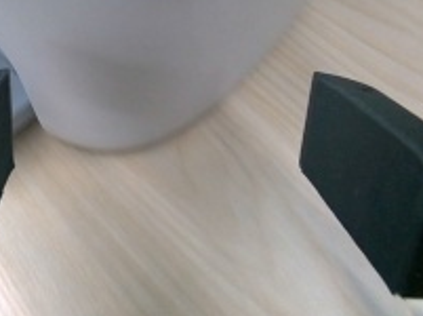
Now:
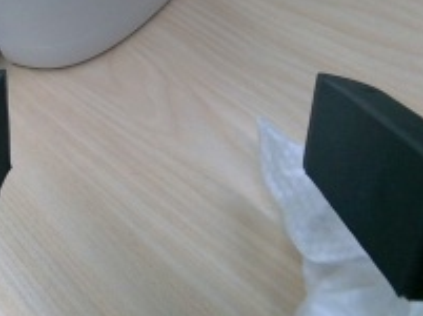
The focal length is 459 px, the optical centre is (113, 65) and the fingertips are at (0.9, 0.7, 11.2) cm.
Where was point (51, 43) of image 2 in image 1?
[109, 127]
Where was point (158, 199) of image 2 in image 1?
out of view
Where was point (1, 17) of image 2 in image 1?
[48, 95]
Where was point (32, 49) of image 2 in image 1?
[81, 130]
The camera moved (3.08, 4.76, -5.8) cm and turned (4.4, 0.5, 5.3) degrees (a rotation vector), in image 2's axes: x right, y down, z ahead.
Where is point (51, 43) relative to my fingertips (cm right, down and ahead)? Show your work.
Match in image 1: (109, 127)
Lens distortion: small
Without the rotation = (109, 127) rotated by (-4.4, -0.5, -5.3) degrees = (112, 164)
Shift in y = 164 − 43 = 121 px
Pixels from centre = 164 − 65 = 99 px
Depth = (focal length × move down − pixels from centre × move ahead) / shift = (459 × 4.76 − 99 × (-5.8)) / 121 = (2184.84 − (-574.2)) / 121 = 2759.04 / 121 = 22.8 cm
Right of the camera = (x − centre x) × depth / focal length = (51 − 113) × 22.8 / 459 = -3.1 cm
Down from the camera = (y − centre y) × depth / focal length = (43 − 65) × 22.8 / 459 = -1.1 cm
From the fingertips = (right, down, depth) − fingertips = (-3.1, -1.1, 22.8) − (0.9, 0.7, 11.2) = (-4.0, -1.8, 11.6) cm
Between the fingers? no
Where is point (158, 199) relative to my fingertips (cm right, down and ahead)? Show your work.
Match in image 1: out of view, so can't triangulate
Depth by eye ≈ 19.7 cm
Right of the camera = (x − centre x) × depth / focal length = (158 − 113) × 19.7 / 459 = 1.9 cm
Down from the camera = (y − centre y) × depth / focal length = (199 − 65) × 19.7 / 459 = 5.8 cm
From the fingertips = (right, down, depth) − fingertips = (1.9, 5.8, 19.7) − (0.9, 0.7, 11.2) = (1.0, 5.1, 8.5) cm
Between the fingers? no
